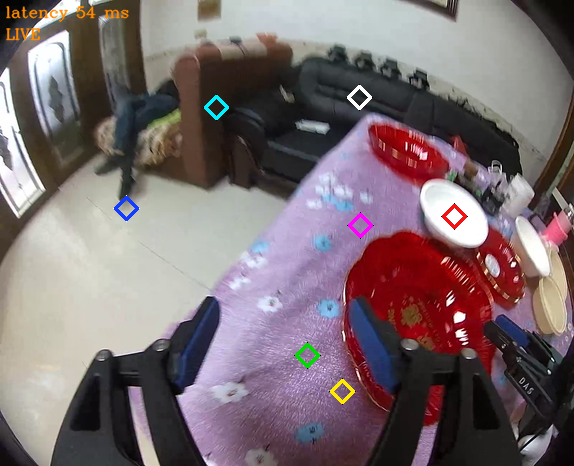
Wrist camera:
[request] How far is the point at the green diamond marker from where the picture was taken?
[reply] about 17 centimeters
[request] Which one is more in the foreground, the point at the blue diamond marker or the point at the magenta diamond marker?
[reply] the point at the magenta diamond marker
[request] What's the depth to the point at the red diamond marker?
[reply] about 28 centimeters
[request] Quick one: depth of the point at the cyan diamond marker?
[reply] about 99 centimeters
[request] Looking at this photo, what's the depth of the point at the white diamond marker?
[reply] about 113 centimeters
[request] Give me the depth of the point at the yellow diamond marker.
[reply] about 15 centimeters
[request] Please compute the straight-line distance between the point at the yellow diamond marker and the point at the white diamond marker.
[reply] about 149 centimeters
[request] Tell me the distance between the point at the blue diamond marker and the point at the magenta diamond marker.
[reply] about 159 centimeters
